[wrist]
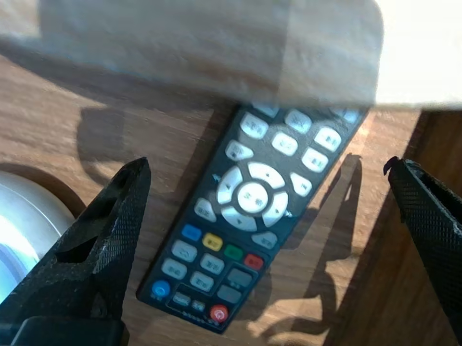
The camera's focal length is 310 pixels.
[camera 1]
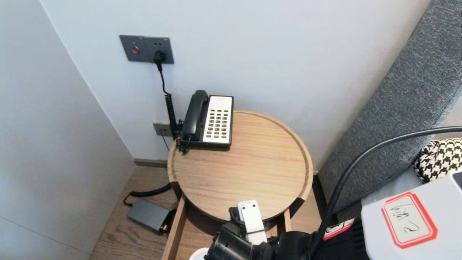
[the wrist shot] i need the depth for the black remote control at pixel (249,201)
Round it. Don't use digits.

thirteen centimetres

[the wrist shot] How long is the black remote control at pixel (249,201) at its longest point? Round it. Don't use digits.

eleven centimetres

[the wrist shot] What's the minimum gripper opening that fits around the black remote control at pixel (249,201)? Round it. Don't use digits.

five centimetres

